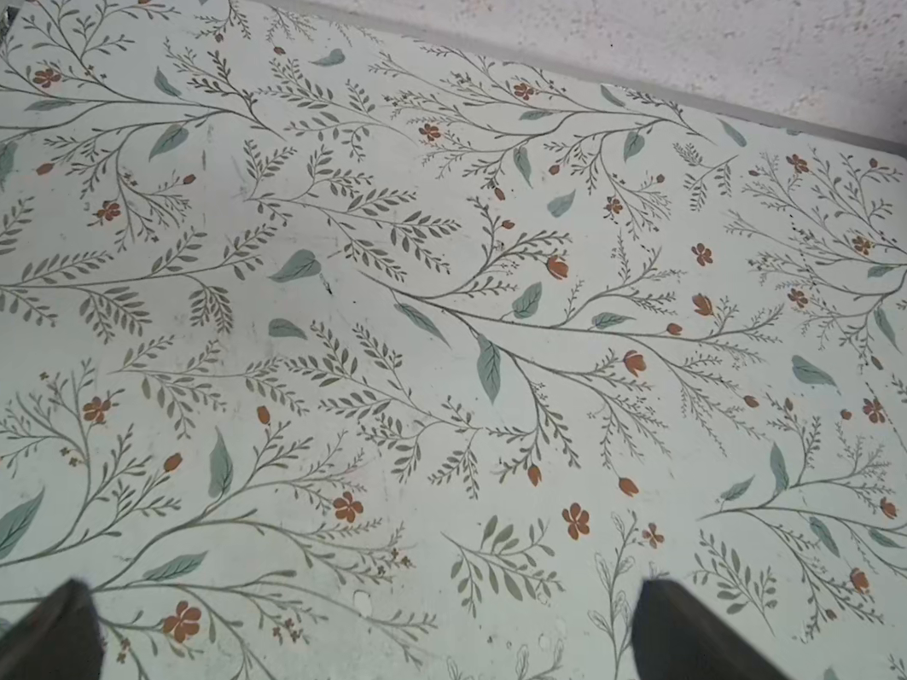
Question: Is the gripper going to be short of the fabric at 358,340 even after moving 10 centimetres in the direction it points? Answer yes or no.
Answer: Yes

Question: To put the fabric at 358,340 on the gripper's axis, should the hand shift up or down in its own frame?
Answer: Down

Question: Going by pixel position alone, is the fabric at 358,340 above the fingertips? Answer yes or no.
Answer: Yes

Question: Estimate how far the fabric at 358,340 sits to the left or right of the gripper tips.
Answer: Left 0.7 centimetres

